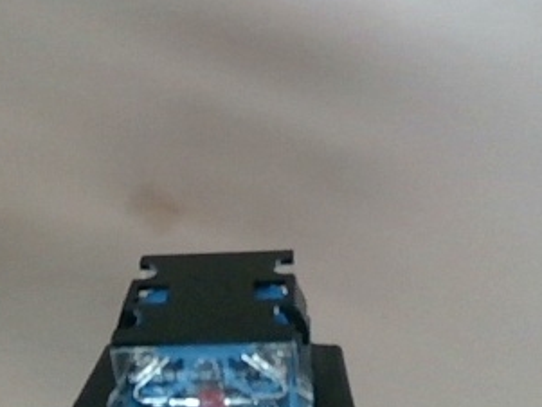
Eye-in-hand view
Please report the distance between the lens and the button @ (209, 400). about 129 millimeters
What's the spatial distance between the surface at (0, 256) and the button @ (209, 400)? about 366 millimeters
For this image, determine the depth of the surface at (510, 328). about 441 millimeters
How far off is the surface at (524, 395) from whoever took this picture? about 457 millimeters
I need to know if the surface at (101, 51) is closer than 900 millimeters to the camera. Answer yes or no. yes
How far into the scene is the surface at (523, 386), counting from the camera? about 454 millimeters
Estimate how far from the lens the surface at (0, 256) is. about 457 millimeters
